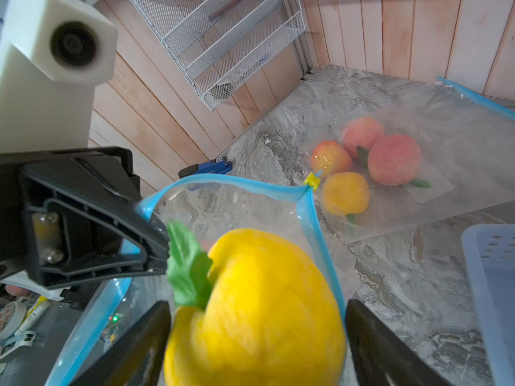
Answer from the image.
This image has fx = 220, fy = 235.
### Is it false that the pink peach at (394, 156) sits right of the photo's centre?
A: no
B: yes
A

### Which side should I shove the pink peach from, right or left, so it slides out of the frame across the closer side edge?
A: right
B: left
B

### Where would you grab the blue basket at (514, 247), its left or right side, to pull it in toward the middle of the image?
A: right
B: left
B

